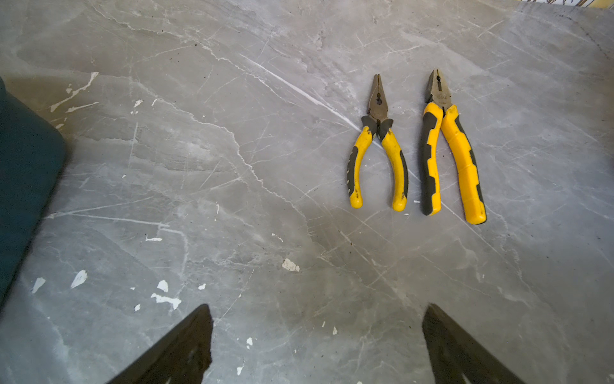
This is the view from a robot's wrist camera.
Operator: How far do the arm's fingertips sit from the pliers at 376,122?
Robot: About 0.195 m.
